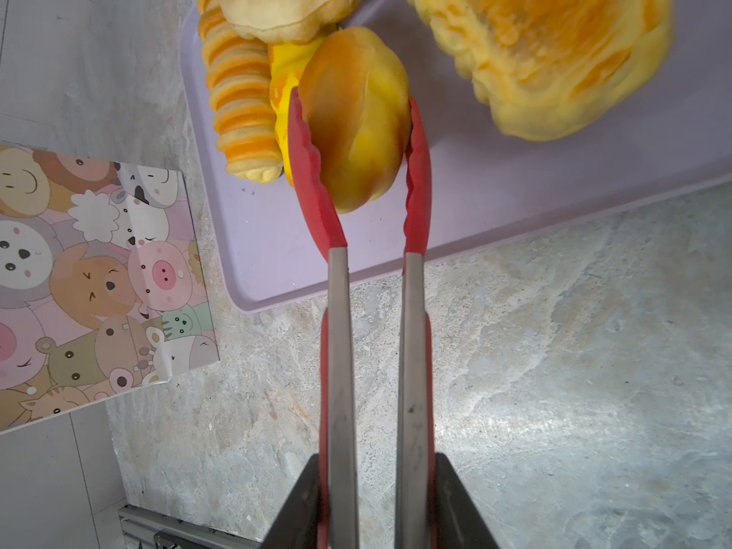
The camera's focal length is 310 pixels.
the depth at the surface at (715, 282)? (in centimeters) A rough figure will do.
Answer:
12 centimeters
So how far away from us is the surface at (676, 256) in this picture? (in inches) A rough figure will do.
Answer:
5 inches
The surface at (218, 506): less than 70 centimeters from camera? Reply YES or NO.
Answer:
YES
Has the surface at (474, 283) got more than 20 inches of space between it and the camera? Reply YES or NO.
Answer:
NO
